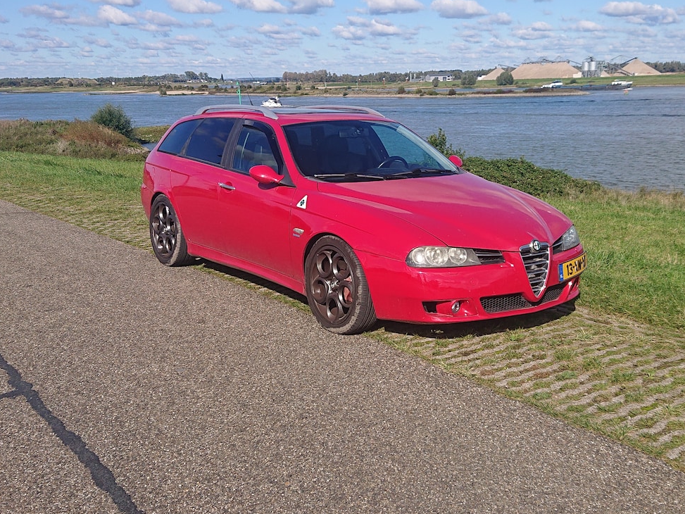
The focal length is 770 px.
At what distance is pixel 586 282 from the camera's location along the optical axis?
7.40 metres

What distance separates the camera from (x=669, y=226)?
12.5 meters

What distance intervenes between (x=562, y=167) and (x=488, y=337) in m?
28.3

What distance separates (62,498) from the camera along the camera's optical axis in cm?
351

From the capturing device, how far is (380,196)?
19.6 ft

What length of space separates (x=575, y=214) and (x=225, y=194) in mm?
8599

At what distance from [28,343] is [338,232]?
7.87ft

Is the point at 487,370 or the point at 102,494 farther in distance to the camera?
the point at 487,370

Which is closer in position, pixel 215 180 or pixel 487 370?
pixel 487 370

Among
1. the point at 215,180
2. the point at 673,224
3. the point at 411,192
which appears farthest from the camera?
the point at 673,224

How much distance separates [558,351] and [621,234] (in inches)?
268

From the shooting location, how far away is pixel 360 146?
22.5 ft

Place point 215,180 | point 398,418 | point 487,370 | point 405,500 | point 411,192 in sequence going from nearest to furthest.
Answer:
point 405,500 < point 398,418 < point 487,370 < point 411,192 < point 215,180

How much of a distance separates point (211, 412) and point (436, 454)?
1348 millimetres

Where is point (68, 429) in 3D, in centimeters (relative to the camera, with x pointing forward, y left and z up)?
(427, 147, -92)

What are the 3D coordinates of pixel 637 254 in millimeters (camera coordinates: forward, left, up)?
(9379, -3663, 30)

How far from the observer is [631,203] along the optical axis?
17.7 meters

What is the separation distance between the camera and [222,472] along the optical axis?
3704mm

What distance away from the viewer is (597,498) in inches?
133

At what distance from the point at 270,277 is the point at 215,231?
3.22ft

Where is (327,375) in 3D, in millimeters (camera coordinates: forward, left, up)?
(5004, 91, -762)

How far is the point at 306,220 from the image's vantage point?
6147 millimetres

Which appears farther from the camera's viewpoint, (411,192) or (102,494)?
(411,192)
